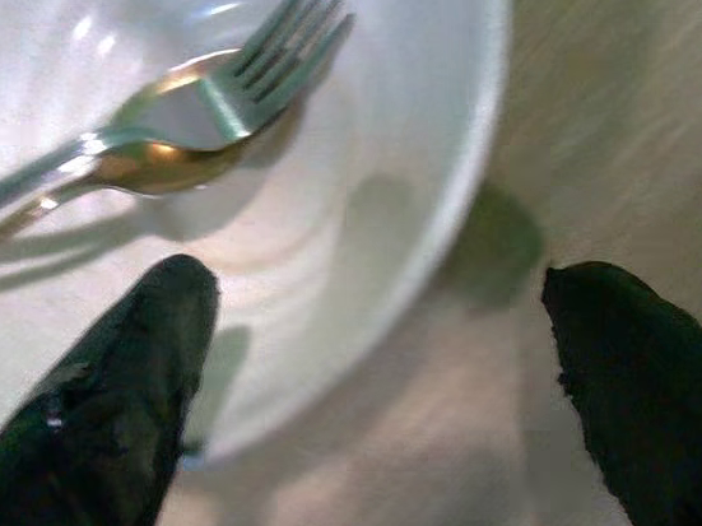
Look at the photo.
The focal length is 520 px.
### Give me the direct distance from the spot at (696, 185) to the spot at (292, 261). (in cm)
About 9.5 cm

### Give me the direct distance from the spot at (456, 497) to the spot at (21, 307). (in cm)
About 12.4 cm

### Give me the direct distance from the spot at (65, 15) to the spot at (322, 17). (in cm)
About 7.9 cm

